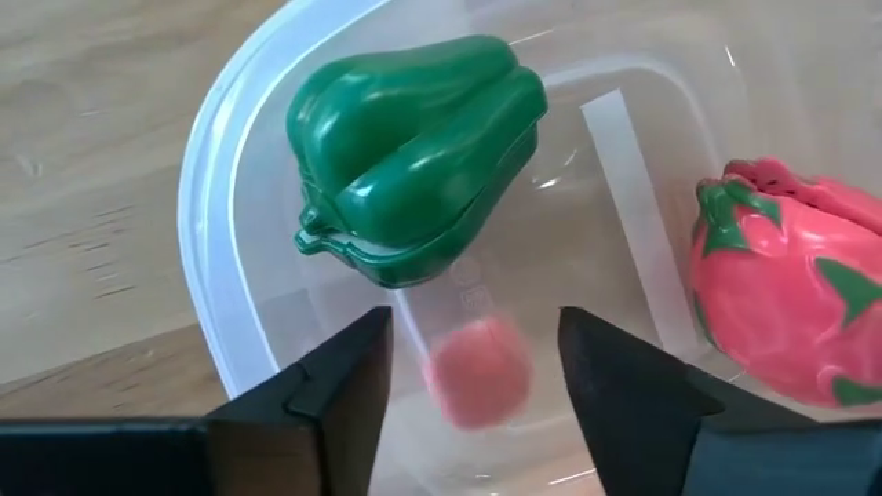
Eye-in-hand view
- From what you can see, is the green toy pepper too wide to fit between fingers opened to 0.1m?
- No
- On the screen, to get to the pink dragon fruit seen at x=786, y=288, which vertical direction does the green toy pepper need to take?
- Down
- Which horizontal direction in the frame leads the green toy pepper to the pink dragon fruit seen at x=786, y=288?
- Right
